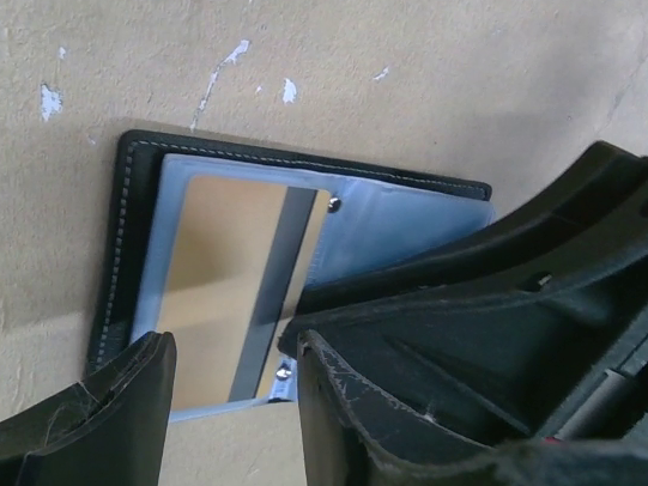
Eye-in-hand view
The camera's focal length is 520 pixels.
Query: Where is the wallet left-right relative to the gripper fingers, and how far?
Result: right 3 mm
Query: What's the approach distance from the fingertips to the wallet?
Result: about 37 mm
